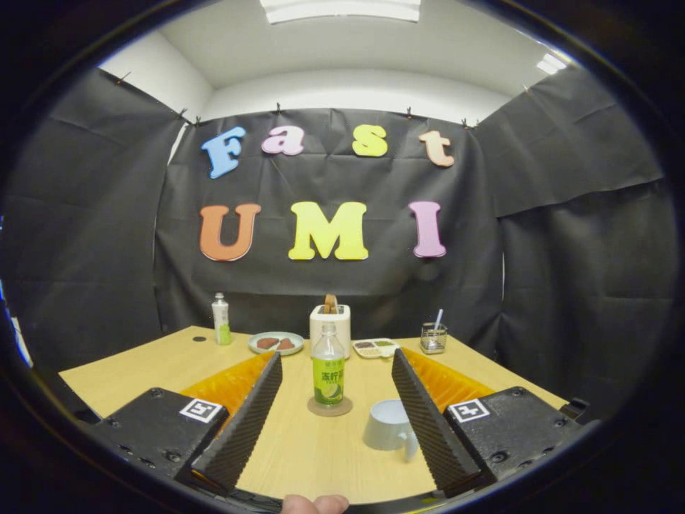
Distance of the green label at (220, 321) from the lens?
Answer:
70.4cm
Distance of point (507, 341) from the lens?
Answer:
87.0cm
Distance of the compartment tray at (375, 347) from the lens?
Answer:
73.1cm
